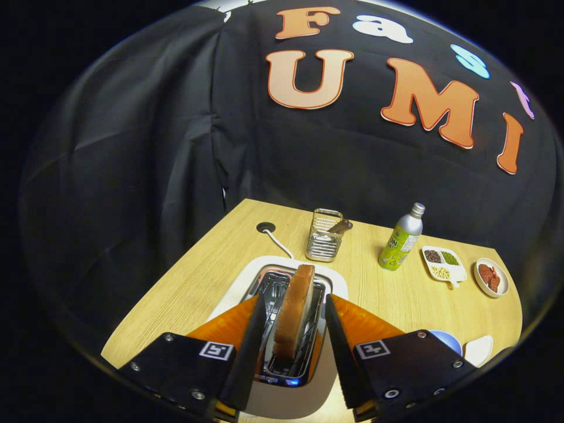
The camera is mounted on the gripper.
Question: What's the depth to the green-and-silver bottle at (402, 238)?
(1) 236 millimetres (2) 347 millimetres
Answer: 2

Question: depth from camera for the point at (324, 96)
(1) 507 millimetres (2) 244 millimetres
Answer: 1

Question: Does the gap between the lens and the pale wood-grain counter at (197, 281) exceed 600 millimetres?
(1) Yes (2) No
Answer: 2

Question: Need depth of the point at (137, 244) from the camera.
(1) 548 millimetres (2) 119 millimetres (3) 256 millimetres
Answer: 1

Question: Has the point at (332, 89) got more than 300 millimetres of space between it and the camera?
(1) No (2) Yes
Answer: 2

